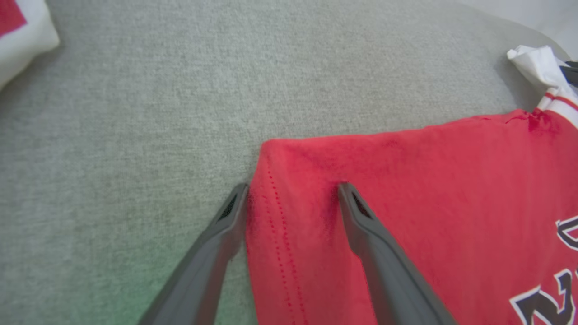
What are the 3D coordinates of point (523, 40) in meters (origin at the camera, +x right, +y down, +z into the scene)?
(0.264, -0.130, 0.234)

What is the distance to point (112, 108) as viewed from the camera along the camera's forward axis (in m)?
0.091

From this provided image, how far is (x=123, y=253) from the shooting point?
0.077 metres

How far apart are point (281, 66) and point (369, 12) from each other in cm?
9.3

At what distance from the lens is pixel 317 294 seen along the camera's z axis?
0.088 meters

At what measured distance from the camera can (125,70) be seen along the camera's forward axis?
0.319 feet

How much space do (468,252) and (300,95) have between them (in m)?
0.125

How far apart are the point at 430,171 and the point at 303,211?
0.083 meters

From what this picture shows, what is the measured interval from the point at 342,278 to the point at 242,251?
44mm

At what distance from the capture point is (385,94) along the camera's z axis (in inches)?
5.32

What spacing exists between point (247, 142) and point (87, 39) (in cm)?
8.9

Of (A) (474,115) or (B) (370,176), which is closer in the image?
(B) (370,176)

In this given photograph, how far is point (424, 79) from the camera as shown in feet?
0.495

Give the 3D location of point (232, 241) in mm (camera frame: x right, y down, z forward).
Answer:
(-20, 30, 76)

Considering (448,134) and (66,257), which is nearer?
(66,257)

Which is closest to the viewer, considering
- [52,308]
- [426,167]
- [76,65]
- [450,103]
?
[52,308]

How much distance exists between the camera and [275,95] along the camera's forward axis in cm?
11.3

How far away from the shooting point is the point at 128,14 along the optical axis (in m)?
0.108

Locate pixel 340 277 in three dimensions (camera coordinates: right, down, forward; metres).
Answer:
(0.022, 0.052, 0.094)

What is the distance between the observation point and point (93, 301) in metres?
0.070

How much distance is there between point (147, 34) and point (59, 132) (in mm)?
59

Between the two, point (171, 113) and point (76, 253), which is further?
point (171, 113)

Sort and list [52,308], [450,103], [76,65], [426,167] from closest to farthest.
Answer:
1. [52,308]
2. [76,65]
3. [426,167]
4. [450,103]
